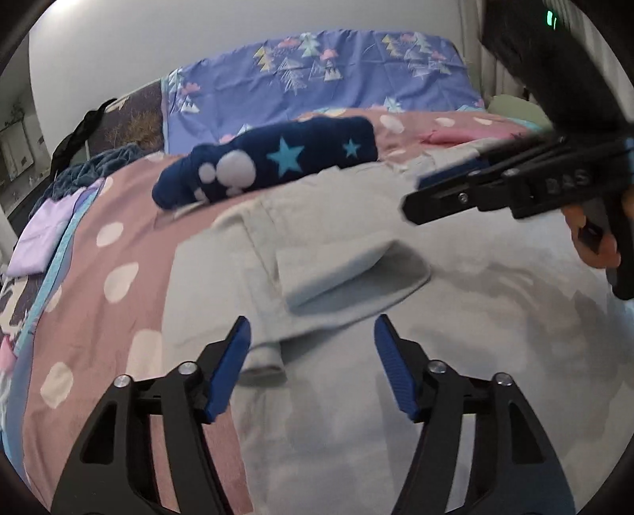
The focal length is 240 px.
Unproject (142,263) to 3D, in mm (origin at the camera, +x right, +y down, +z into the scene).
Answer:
(-237, 6, 275)

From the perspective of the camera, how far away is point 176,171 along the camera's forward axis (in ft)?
1.054

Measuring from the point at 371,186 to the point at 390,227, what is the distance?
78mm

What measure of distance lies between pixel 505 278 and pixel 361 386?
0.482 feet

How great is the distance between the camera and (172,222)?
34.1 cm

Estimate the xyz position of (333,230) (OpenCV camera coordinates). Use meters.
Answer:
(0.018, -0.026, 0.227)

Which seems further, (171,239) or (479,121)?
(479,121)

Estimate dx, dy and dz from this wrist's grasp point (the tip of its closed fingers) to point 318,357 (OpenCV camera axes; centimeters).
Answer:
(0.3, 2.6, 0.9)

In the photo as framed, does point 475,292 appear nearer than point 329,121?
Yes

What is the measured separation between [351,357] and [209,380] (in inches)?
3.59

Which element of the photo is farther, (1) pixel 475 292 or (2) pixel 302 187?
(2) pixel 302 187

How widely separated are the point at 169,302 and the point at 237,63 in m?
1.018

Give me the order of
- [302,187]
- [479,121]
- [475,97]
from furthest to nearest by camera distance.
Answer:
[475,97] > [479,121] > [302,187]

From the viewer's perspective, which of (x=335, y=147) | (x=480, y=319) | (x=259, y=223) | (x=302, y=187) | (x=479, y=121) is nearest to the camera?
(x=480, y=319)

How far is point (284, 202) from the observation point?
0.275 metres

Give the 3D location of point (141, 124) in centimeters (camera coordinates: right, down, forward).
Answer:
(-73.4, -56.7, 72.0)

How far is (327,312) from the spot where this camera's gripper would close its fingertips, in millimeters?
29

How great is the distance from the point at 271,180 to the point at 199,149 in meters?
0.137

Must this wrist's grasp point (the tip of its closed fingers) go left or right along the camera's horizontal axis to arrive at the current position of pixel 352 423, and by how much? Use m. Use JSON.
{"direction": "right", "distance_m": 0.020}

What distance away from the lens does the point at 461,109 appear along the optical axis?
790 millimetres

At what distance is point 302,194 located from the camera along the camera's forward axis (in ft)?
0.922

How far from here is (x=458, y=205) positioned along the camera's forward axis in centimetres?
10.7

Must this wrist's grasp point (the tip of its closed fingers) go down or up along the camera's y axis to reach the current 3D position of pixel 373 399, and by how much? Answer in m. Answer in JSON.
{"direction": "down", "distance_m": 0.044}

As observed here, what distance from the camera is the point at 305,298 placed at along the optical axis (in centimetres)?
15.9

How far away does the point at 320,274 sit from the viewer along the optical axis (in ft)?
0.534

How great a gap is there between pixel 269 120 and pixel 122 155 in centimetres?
60.3

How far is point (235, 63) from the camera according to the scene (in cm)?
72.1
